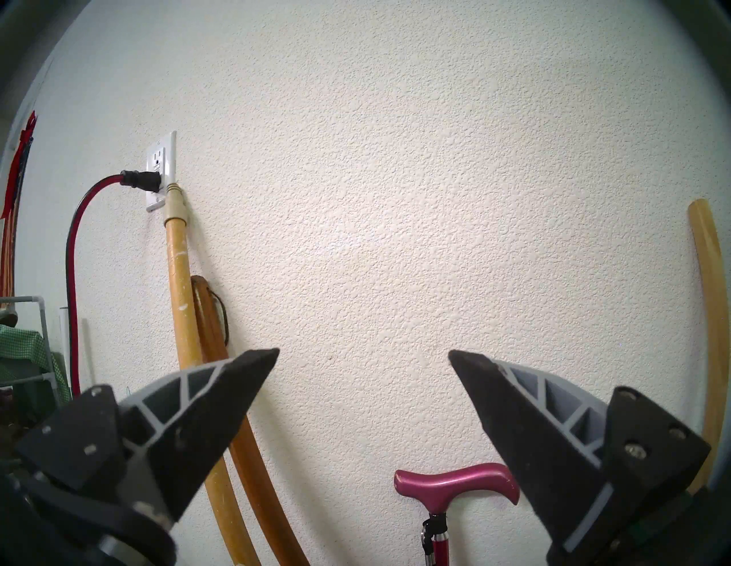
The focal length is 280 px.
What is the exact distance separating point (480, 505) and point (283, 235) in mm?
359

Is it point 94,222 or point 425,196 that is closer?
point 425,196

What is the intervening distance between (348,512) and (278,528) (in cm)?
8.2

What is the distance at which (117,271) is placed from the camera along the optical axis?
1.378ft

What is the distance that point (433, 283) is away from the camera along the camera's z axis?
0.868 feet

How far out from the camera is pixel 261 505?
258 mm

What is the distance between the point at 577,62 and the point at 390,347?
1.161ft

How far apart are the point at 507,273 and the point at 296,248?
21.9 centimetres

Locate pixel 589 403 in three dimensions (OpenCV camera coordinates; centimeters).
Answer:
(5.9, 3.2, 6.2)

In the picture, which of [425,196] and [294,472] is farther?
[294,472]

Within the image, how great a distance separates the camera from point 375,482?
281 mm

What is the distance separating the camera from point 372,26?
283mm

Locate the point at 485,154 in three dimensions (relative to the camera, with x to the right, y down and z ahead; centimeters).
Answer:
(11.5, -12.0, 25.1)

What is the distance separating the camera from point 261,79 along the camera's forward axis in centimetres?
32.7

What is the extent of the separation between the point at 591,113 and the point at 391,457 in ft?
1.309

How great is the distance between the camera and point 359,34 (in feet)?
0.945

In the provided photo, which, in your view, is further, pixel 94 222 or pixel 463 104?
pixel 94 222

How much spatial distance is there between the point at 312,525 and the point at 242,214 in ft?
1.308

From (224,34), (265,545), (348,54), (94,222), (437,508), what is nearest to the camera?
(437,508)

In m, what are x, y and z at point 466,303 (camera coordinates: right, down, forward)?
(0.096, 0.021, 0.256)

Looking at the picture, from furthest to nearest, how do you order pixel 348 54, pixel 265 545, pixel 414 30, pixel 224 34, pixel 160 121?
pixel 160 121
pixel 224 34
pixel 265 545
pixel 348 54
pixel 414 30

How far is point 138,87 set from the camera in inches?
16.33

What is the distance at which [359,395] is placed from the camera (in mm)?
287
